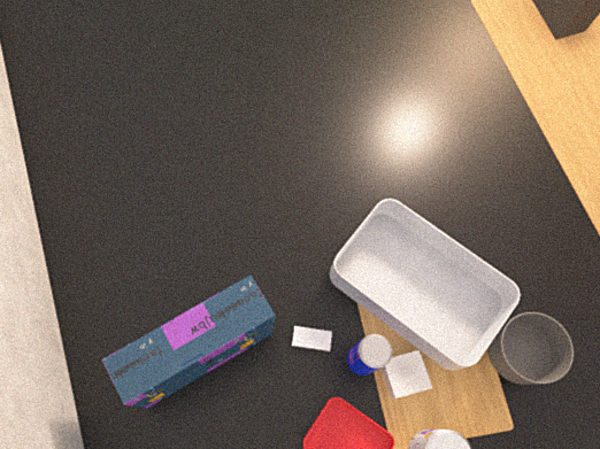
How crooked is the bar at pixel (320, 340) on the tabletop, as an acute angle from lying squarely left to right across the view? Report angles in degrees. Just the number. 7
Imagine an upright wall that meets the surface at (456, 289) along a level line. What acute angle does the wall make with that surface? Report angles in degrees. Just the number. 90
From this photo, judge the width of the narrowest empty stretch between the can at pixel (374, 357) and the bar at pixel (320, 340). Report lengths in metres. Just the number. 0.032
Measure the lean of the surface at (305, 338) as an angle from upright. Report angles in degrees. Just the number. 90
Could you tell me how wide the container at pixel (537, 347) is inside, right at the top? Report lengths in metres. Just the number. 0.115
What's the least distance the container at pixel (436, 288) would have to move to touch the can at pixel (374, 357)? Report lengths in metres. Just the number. 0.054
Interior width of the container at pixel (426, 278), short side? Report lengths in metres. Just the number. 0.177
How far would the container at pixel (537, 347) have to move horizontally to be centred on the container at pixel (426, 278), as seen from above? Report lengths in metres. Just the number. 0.211
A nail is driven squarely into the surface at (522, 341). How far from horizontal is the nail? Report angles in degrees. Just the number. 90
